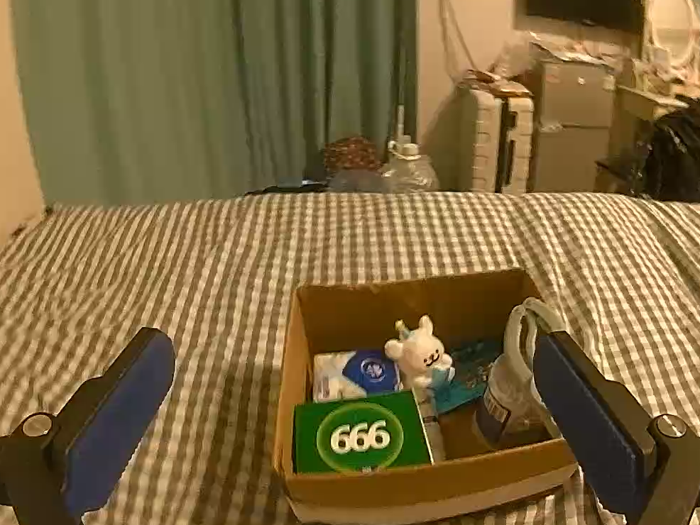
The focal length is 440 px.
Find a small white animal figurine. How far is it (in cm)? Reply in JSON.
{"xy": [419, 351], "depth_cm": 36.0}
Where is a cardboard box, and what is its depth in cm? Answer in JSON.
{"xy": [328, 319], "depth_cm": 39.4}
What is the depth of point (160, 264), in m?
0.577
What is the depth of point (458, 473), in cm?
22.5
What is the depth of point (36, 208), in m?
0.679
